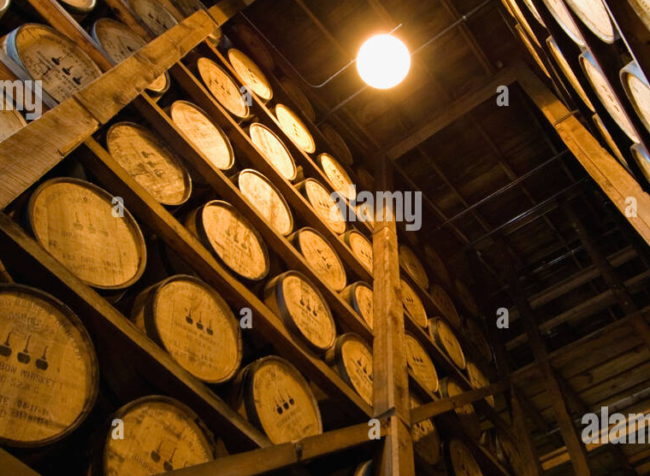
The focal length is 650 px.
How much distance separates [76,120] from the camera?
11.1 ft

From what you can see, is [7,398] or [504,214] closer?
[7,398]

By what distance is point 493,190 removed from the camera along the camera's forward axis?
8568mm

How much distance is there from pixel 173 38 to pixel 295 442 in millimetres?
3097

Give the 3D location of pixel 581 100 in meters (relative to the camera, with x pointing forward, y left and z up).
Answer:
(5.41, -2.20, 1.18)

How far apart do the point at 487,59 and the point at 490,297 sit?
126 inches

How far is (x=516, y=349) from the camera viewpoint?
823 cm

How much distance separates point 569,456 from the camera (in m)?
6.22

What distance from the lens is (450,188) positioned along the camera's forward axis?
28.0ft

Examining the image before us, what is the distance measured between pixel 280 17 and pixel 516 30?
8.91 ft

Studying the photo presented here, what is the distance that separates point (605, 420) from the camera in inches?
276

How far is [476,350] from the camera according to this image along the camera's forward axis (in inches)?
292

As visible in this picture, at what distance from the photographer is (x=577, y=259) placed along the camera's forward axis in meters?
8.55

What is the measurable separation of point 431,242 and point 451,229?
34cm

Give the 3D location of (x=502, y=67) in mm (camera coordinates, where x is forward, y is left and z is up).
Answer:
(7731, -2163, 2075)

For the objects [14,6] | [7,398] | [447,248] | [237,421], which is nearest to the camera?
[7,398]

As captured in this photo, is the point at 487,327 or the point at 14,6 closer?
the point at 14,6

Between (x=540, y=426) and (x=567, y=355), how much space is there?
3.41 ft

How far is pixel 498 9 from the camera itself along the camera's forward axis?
7.46 metres

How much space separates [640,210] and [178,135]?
3253 mm

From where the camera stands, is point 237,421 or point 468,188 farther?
point 468,188

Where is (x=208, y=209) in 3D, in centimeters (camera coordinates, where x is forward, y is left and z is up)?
(416, 73, 18)

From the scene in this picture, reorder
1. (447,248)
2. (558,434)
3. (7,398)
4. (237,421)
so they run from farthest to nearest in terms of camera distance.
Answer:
(447,248)
(558,434)
(237,421)
(7,398)
